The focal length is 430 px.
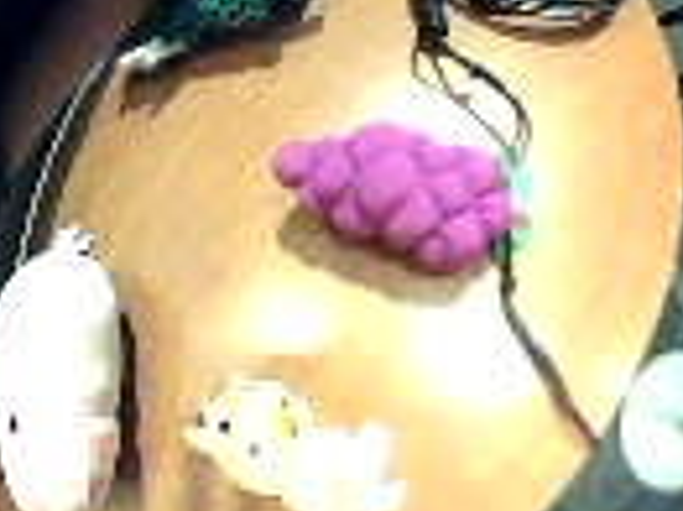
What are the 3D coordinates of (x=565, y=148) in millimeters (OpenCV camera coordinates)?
(140, -80, 265)

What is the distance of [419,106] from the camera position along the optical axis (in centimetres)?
28.2

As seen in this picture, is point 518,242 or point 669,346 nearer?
point 518,242

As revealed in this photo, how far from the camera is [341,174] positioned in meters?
0.226

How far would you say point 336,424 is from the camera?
0.799ft

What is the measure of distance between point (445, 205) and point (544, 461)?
16.7 cm

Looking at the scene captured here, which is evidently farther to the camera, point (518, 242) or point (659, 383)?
point (659, 383)

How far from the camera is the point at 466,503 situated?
22.2 centimetres

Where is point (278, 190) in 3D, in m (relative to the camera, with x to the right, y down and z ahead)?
(-0.042, -0.041, 0.279)

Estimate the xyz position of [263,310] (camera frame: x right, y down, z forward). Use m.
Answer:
(-0.048, 0.029, 0.264)

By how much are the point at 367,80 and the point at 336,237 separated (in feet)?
0.358

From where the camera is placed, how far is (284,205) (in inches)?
10.90

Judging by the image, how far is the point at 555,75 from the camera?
0.919ft

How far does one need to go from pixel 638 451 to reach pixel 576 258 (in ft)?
4.409

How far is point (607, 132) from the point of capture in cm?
26.5

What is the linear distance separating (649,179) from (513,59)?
0.134 metres

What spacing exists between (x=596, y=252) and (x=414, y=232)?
0.127 m

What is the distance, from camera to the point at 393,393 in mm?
242

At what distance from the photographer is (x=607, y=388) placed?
22.6 cm

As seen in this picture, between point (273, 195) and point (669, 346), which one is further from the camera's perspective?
point (669, 346)

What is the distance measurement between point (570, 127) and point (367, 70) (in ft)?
0.478
